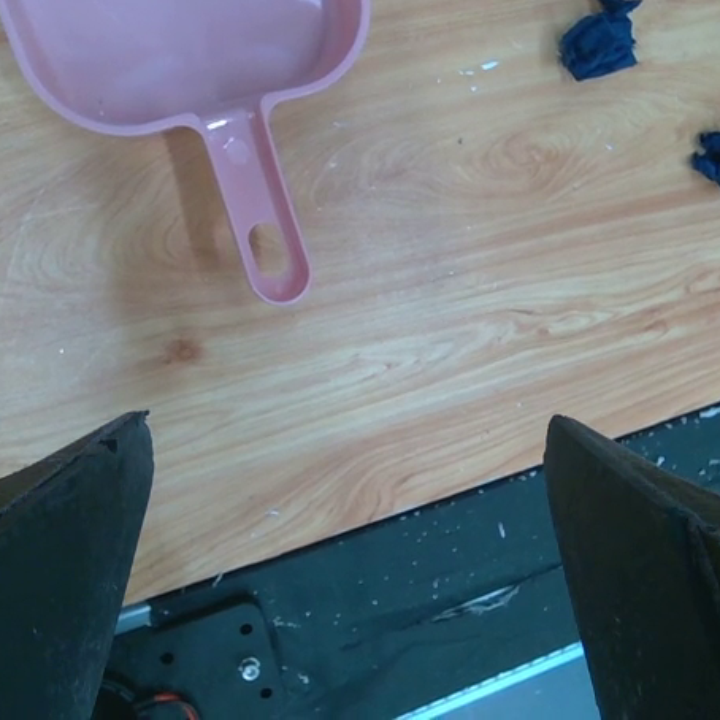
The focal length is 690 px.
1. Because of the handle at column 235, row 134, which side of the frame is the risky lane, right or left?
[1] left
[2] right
[1]
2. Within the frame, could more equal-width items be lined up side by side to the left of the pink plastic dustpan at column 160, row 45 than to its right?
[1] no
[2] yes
[1]
